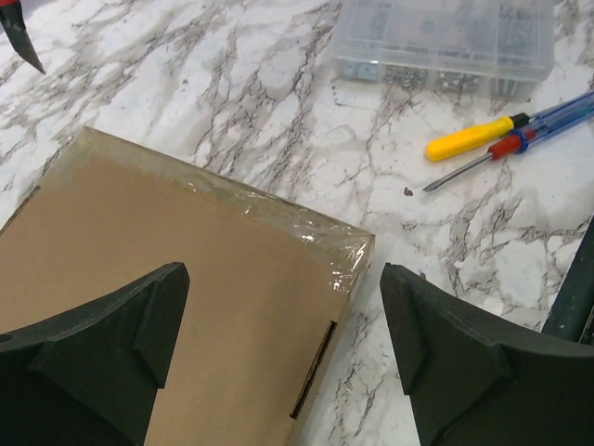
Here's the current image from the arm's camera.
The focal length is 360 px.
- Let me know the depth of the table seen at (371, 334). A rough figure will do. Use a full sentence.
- The scene depth at the table seen at (371, 334) is 280 mm.
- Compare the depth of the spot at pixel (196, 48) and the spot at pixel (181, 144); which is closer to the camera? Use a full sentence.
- Depth-wise, of the spot at pixel (196, 48) and the spot at pixel (181, 144), the nearer is the spot at pixel (181, 144).
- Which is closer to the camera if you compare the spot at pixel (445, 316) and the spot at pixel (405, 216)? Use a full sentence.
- Looking at the spot at pixel (445, 316) and the spot at pixel (405, 216), what sits nearer the lens is the spot at pixel (445, 316).
